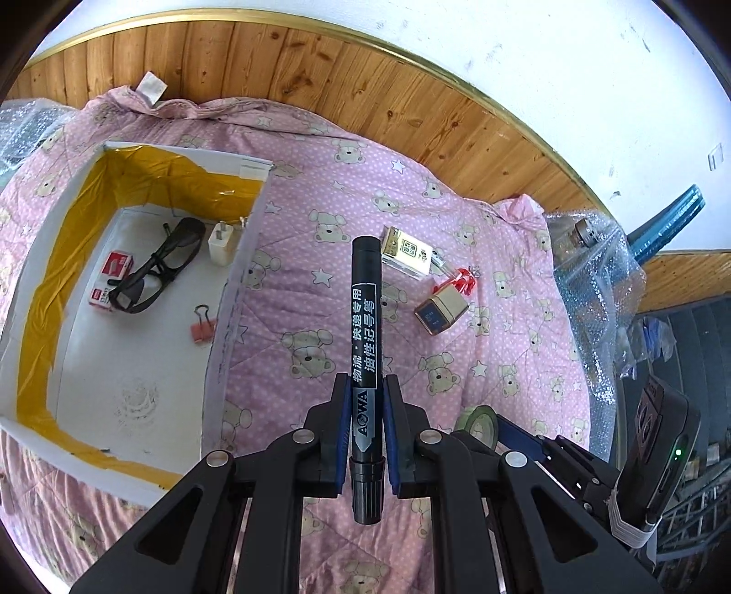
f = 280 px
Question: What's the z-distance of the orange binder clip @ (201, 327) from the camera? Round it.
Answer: 0.26 m or so.

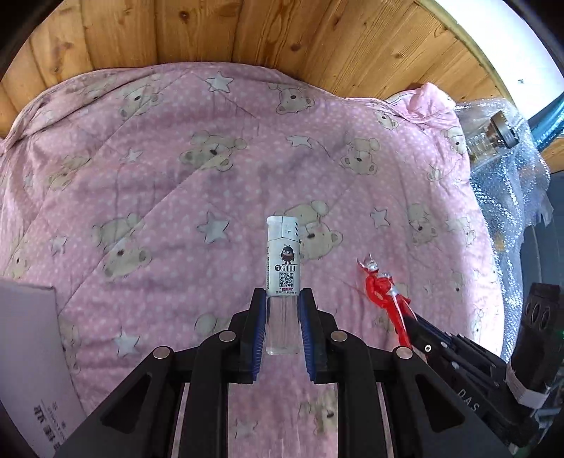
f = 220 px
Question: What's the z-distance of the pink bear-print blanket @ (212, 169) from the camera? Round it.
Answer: 0.19 m or so.

